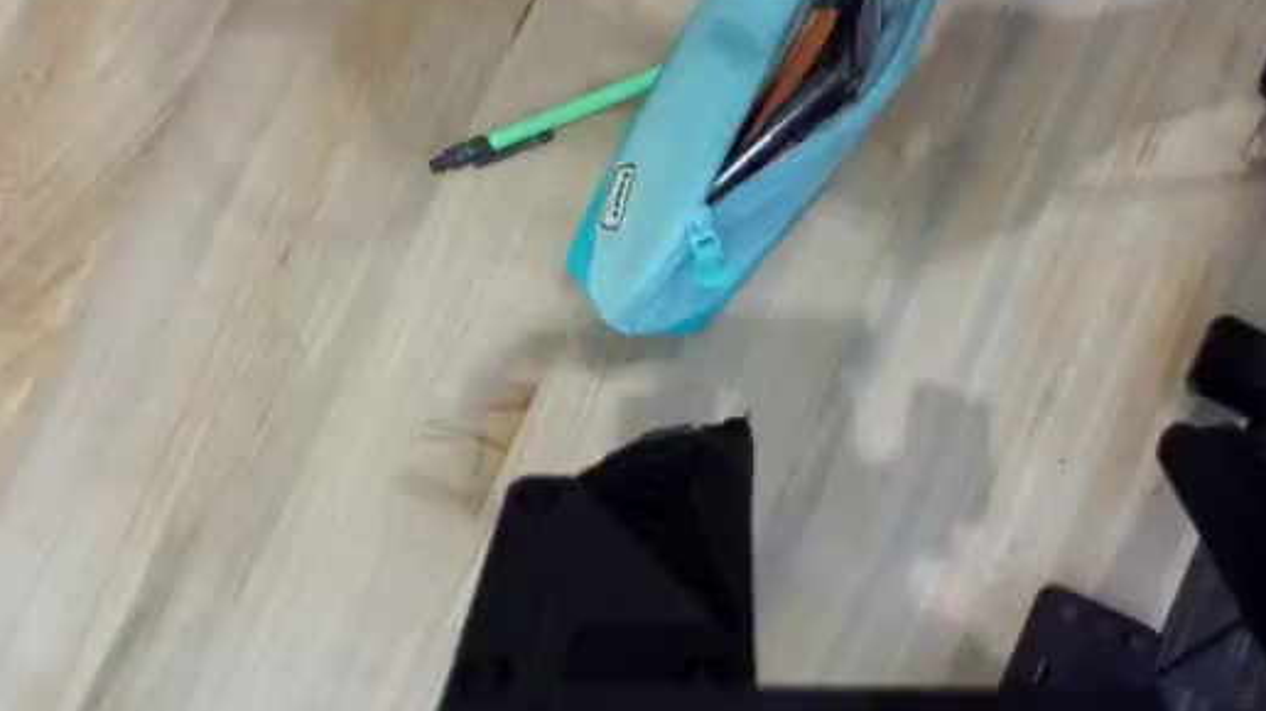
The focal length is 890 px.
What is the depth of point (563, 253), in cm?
47.0
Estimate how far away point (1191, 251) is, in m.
0.496
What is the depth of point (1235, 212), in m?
0.499
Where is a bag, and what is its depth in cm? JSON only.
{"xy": [705, 192], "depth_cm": 39.1}
